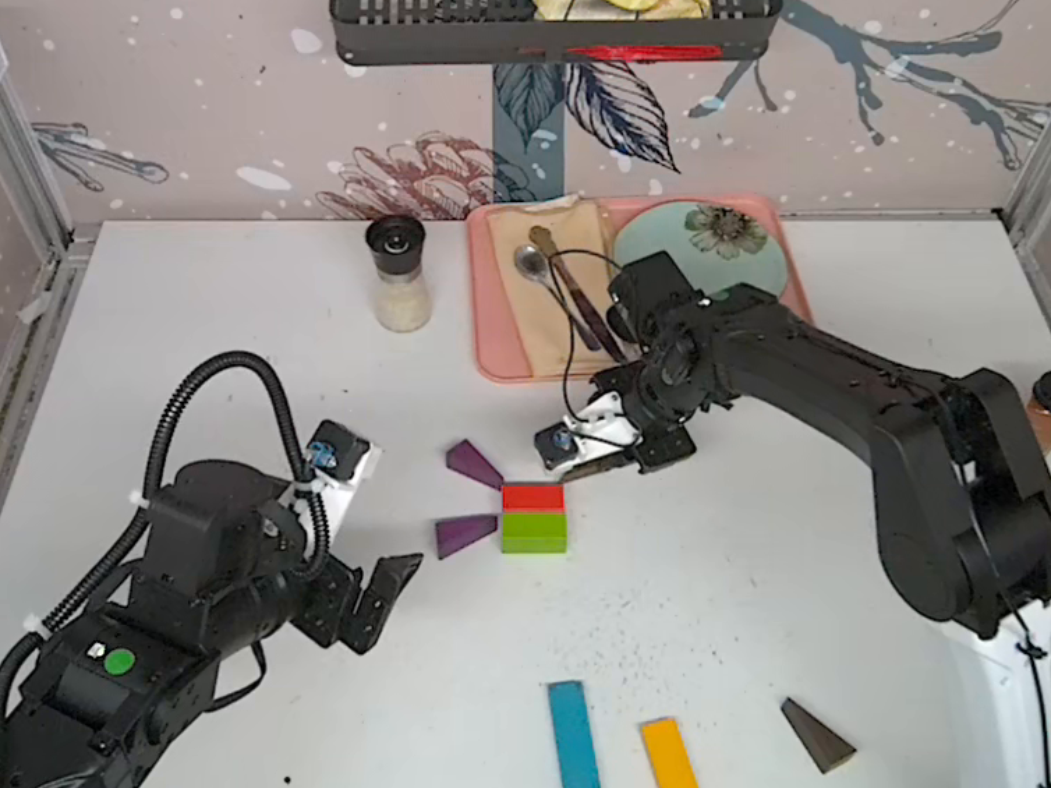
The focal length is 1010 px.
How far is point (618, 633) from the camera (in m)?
0.907
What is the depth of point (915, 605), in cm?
60.6
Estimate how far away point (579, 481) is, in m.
0.991
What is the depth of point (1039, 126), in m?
1.169
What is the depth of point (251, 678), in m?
0.679
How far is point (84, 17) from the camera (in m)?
1.059
